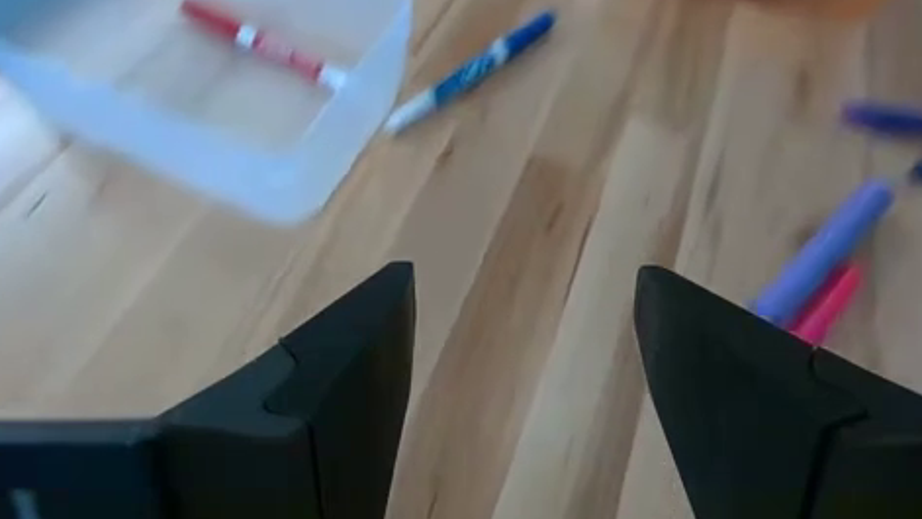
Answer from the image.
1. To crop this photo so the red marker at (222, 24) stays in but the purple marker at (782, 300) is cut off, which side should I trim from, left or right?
right
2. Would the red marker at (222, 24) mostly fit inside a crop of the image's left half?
yes
